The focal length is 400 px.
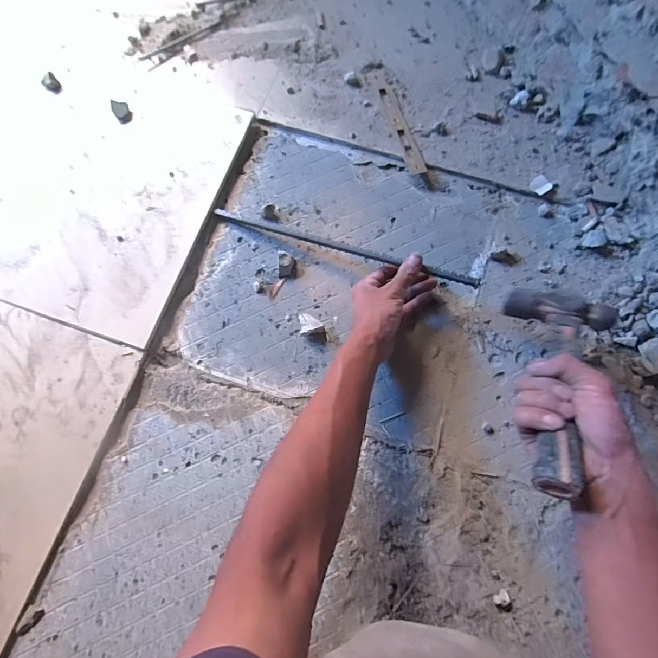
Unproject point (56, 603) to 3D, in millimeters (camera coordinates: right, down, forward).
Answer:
(-310, 312, 453)

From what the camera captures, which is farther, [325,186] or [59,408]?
[325,186]

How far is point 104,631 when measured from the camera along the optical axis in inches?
17.47

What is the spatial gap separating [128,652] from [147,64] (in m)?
0.816

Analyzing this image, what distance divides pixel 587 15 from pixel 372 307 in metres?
0.478

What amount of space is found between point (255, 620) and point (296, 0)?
2.812ft

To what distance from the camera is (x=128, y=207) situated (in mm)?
576

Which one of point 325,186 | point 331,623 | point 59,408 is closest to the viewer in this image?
point 331,623

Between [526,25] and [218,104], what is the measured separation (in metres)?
0.489

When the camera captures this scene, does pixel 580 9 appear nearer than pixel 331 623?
No

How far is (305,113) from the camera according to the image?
2.037 feet

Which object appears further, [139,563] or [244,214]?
[244,214]

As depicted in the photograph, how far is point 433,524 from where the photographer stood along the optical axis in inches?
18.56

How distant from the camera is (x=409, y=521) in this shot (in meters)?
0.474

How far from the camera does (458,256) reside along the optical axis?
1.840 feet

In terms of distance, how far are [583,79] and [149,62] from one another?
66.0 cm

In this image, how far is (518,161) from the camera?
0.589 meters

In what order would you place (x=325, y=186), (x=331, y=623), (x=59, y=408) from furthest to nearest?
(x=325, y=186) > (x=59, y=408) > (x=331, y=623)

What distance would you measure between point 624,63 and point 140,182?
66.7cm

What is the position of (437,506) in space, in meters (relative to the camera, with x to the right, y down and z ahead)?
(0.130, 0.213, 0.477)

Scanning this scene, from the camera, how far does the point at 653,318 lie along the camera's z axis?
521 millimetres

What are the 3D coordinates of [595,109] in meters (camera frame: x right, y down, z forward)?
(0.376, -0.310, 0.563)

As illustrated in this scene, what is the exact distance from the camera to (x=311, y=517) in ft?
1.001
